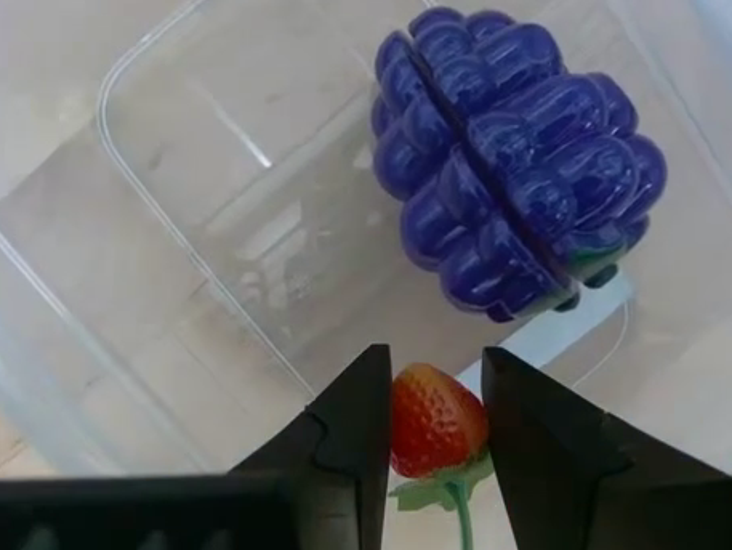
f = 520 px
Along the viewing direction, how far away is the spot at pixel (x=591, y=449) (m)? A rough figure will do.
about 0.06 meters

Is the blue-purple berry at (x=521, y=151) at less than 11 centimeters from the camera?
yes

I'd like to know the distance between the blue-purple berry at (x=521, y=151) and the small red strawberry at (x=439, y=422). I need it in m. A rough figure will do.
about 0.05 meters

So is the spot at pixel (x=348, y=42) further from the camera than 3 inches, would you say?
yes

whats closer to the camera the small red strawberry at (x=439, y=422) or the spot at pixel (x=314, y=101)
the small red strawberry at (x=439, y=422)

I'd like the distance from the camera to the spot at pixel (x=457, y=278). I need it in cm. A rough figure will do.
about 9 centimeters

